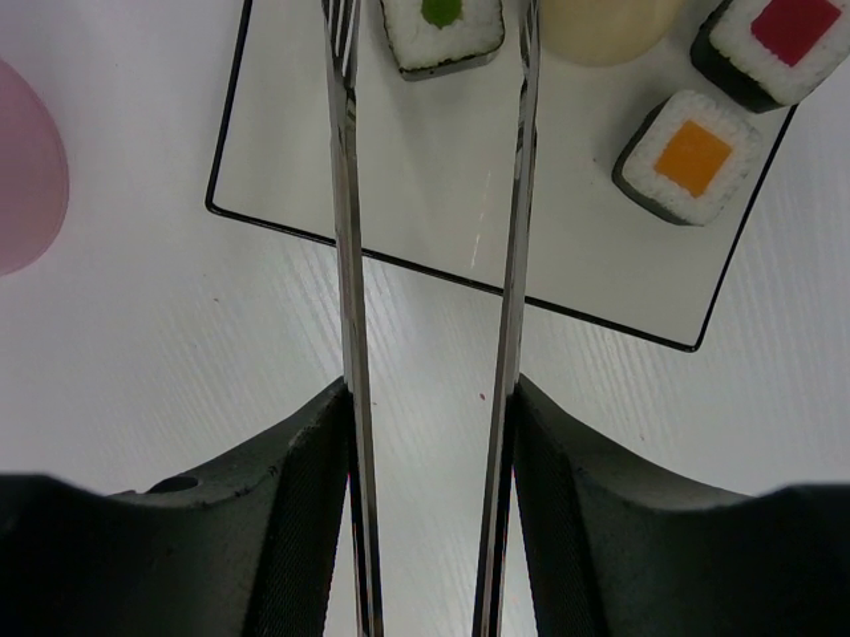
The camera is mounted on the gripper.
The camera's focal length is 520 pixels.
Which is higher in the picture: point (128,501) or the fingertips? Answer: the fingertips
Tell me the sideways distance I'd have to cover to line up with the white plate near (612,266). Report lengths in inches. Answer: 3.1 inches right
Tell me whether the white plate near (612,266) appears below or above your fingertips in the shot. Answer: above
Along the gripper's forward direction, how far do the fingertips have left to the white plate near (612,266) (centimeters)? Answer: approx. 8.0 centimeters
